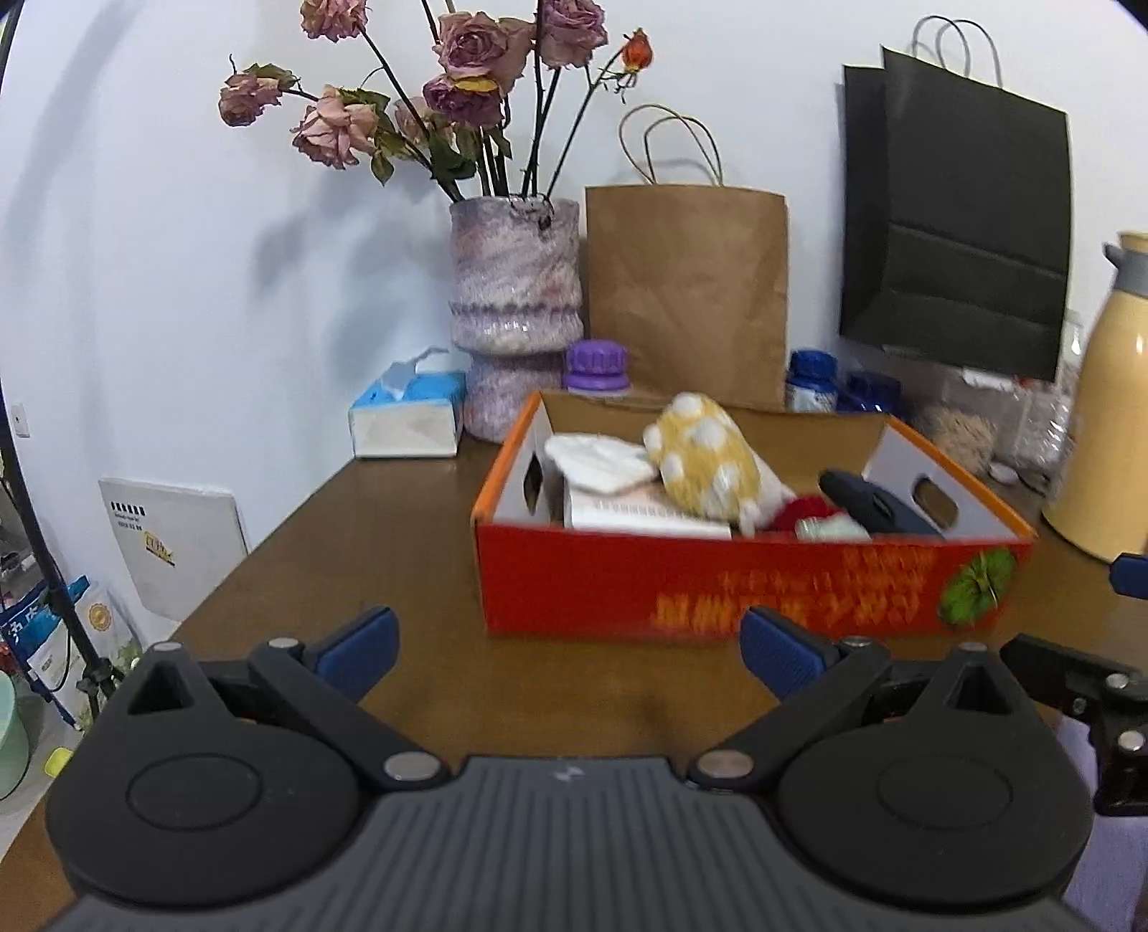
Does the width of the tissue box at (420, 422) exceed 10 cm? True or false? False
Which object, the tissue box at (420, 422) or the plush toy at (711, 474), has more distance to the camera? The tissue box sits farther back.
Quick check: the plush toy at (711, 474) wider than 8 cm? True or false? False
Measure the straight-line distance from the orange-edged cardboard box at (552, 581) to the brown paper bag at (687, 267). I get 35.8 cm.
